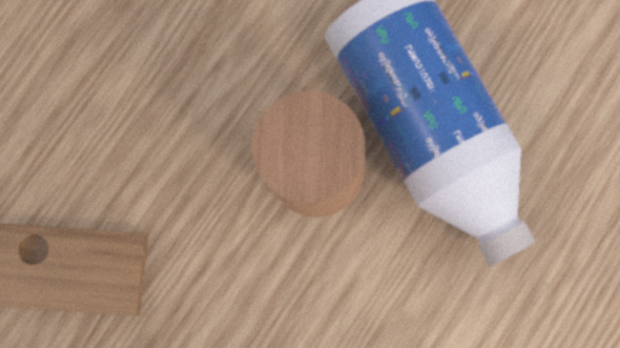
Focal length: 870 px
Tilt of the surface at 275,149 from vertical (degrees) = 90
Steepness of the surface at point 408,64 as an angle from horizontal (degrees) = 7
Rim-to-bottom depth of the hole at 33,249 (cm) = 0.9
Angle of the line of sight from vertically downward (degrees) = 9
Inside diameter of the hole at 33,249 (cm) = 1.8
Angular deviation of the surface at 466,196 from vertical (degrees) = 51
